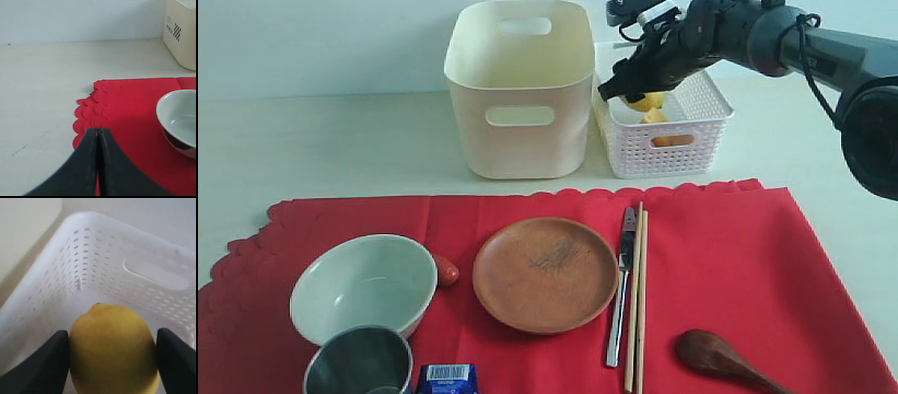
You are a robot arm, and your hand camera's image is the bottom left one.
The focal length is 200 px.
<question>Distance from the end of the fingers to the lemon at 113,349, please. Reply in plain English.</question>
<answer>The fingertips are 1.7 cm from the lemon at 113,349.</answer>
